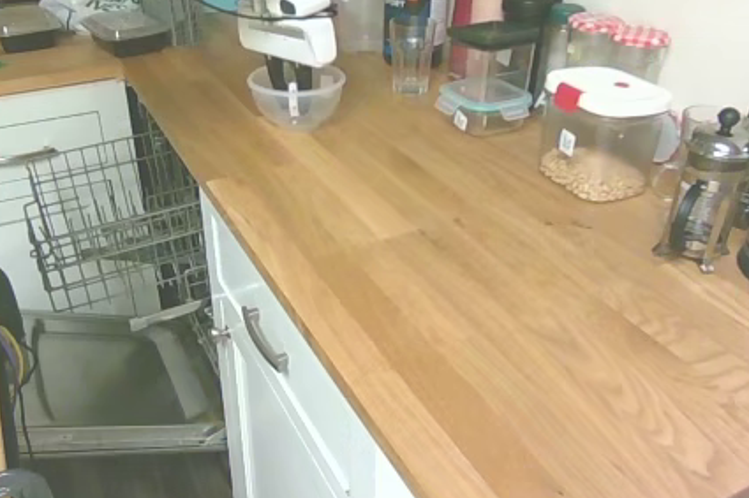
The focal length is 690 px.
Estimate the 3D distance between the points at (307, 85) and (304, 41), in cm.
9.0
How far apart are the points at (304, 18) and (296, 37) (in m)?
0.044
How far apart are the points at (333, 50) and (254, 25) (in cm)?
15.7
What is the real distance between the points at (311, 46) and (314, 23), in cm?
3.5
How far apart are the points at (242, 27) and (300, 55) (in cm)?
14.2
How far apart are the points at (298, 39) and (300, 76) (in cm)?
6.8
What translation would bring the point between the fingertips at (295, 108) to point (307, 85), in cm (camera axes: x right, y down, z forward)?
2.3, -3.0, -5.2
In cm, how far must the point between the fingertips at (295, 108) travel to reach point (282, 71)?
6.4
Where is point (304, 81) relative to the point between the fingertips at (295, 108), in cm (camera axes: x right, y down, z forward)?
1.8, -3.4, -6.2
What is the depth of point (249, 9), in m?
1.096
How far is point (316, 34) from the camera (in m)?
1.008
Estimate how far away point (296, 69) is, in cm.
108.7
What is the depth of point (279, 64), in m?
1.133
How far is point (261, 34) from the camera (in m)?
1.101
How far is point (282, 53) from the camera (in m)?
1.084
